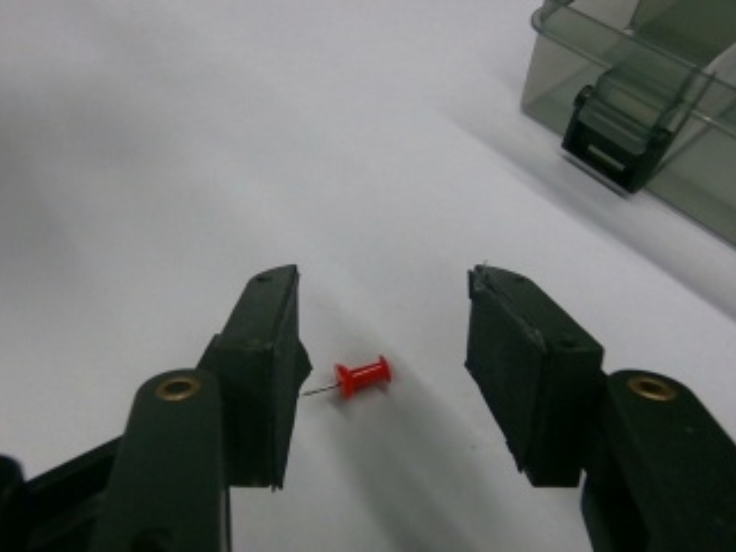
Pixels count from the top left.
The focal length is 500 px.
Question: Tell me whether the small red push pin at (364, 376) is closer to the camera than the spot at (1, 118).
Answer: Yes.

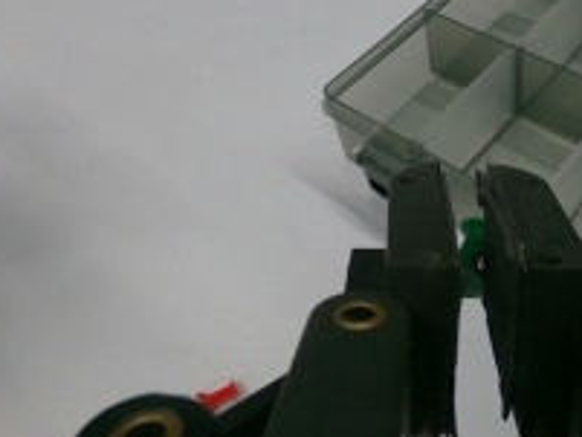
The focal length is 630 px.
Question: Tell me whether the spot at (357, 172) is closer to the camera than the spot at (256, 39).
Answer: Yes.

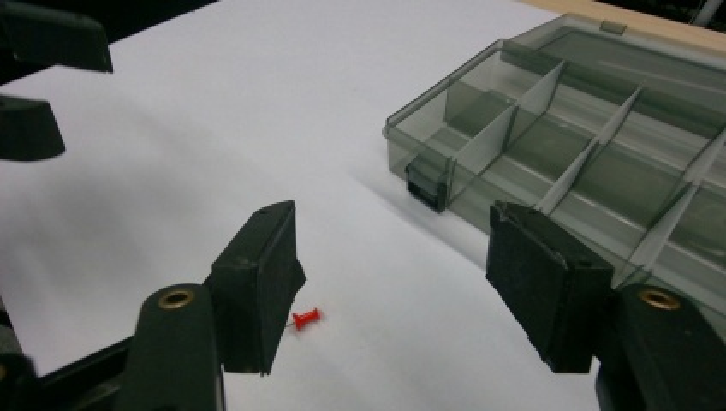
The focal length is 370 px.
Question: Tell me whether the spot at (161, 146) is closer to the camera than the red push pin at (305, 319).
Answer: No.

